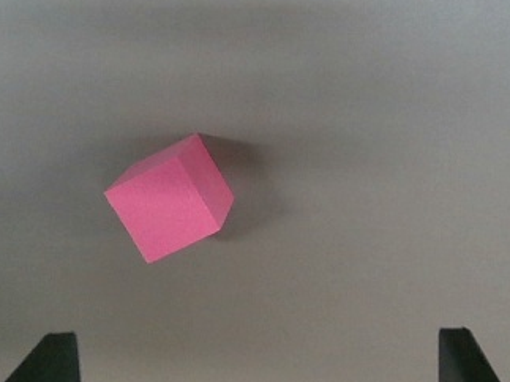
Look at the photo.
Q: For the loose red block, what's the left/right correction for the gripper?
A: left: 74 mm
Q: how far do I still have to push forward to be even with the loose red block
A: roughly 250 mm
